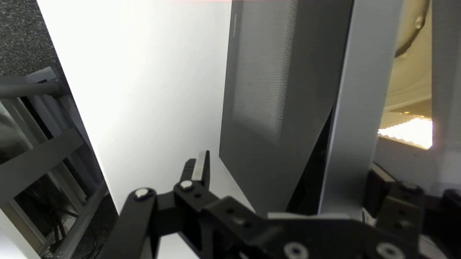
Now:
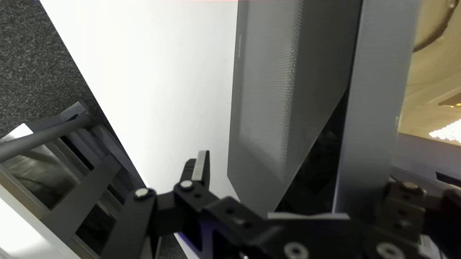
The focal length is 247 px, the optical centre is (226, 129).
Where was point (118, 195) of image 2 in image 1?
[74, 172]
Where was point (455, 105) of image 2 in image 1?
[403, 113]
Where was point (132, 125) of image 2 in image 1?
[89, 79]
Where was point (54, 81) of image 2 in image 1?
[27, 41]
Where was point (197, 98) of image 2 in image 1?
[164, 66]
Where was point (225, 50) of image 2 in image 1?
[201, 23]
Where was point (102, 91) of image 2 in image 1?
[62, 36]
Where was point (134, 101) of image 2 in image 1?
[96, 54]
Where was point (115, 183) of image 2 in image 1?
[73, 158]
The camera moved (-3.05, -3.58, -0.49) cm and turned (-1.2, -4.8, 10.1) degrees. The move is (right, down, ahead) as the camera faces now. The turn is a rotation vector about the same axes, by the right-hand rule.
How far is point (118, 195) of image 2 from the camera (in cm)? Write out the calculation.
In image 1: (74, 172)
Lens distortion: small
Corrected for the turn = (74, 172) rotated by (1.2, 4.8, -10.1) degrees = (110, 188)
Parallax in x = 110 − 118 = -8 px, too small to triangulate
Estimated depth ≈ 116.3 cm
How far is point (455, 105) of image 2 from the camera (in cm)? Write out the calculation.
In image 1: (403, 113)
Lens distortion: small
Corrected for the turn = (403, 113) rotated by (1.2, 4.8, -10.1) degrees = (430, 72)
Parallax in y = 72 − 105 = -33 px
Pixels from centre = 72 − 129 = -57 px
Depth = (focal length × move down − pixels from centre × move ahead) / parallax = (247 × (-3.58) − (-57) × (-0.49)) / (-33) = (-884.26 − 27.93) / (-33) = -912.19 / (-33) = 27.6 cm
